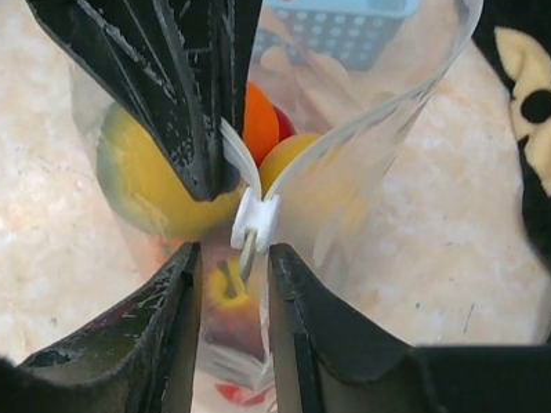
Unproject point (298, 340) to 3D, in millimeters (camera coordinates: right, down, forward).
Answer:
(3, 20, 83)

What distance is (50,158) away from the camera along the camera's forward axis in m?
0.41

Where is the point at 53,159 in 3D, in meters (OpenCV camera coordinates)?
(-0.175, -0.037, 0.415)

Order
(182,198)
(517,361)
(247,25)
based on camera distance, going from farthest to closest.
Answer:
(182,198)
(247,25)
(517,361)

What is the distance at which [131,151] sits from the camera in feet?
0.71

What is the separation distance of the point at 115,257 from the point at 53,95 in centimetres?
15.0

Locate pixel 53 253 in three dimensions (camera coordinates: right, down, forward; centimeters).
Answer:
(-16.3, 3.4, 39.0)

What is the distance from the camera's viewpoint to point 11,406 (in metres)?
0.03

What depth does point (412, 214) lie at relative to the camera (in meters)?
0.44

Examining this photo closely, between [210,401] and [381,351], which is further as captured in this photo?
[210,401]

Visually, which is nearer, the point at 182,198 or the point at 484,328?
the point at 182,198

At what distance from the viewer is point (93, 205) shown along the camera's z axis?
1.332 feet

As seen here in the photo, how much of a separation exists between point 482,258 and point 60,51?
38.7 cm

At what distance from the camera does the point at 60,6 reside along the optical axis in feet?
0.49

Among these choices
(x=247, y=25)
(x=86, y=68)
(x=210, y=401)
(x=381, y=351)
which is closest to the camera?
(x=381, y=351)

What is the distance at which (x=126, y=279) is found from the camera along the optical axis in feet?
1.28

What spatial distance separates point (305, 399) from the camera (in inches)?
2.85

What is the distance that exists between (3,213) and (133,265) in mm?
106

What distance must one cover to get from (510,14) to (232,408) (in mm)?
393

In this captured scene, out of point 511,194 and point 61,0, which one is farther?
point 511,194

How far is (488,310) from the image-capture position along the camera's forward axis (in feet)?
1.37

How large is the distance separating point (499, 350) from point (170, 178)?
189 mm
